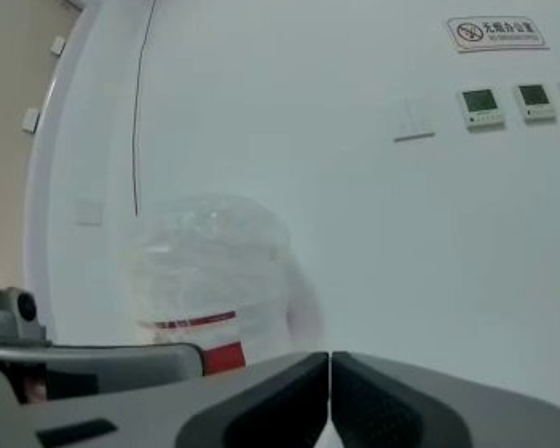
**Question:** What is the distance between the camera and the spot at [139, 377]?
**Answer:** It's 3.6in away.

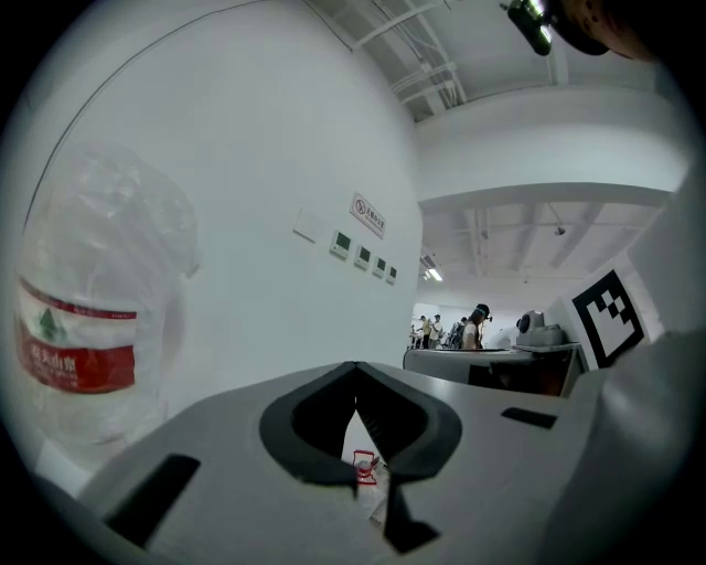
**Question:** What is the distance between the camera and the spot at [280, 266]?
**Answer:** It's 17.7in away.

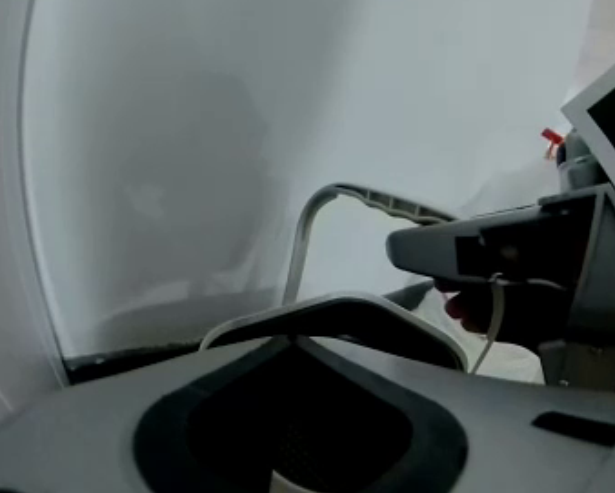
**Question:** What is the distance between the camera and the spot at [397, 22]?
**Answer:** It's 8.4in away.

